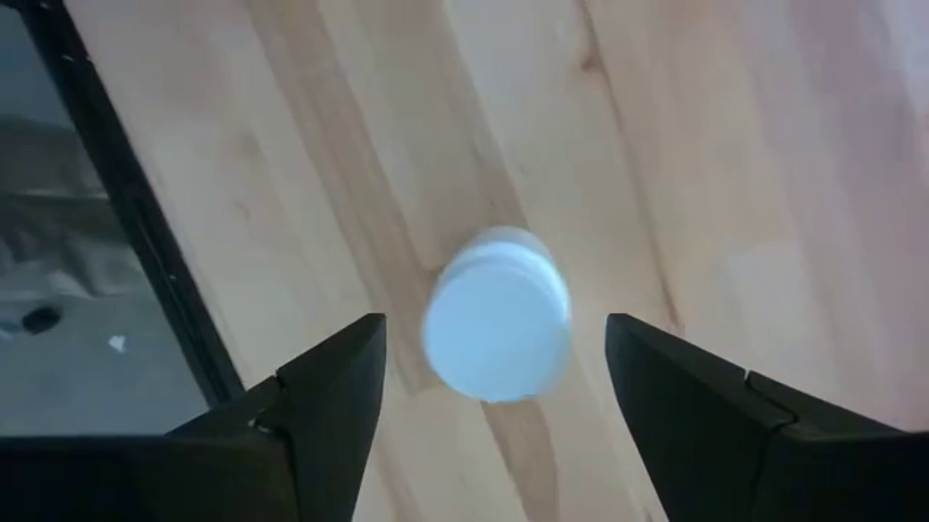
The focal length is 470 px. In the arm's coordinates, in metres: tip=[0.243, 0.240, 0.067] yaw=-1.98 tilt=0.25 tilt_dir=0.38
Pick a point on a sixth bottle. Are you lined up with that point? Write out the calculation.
Sixth bottle: at (495, 315)
Going straight down, the gripper lands at: (511, 326)
Gap right in the image ≈ -0.003 m
Gap up in the image ≈ 0.003 m
Image right, in the arm's axes = (cos(yaw), sin(yaw)) = (cos(-1.98), sin(-1.98)) = (-0.398, -0.917)
Image up, in the arm's axes = (-sin(yaw), cos(yaw)) = (0.917, -0.398)
Move = gap right × image right + gap up × image up = -0.003 × (-0.398, -0.917) + 0.003 × (0.917, -0.398) = (0.004, 0.002) m
Target = tip + move = (0.243, 0.240) + (0.004, 0.002) = (0.247, 0.242) m
Length of the move = √(0.004² + 0.002²) = 0.004 m
Lined up (within 0.02 m)? 0.004 < 0.02, so yes
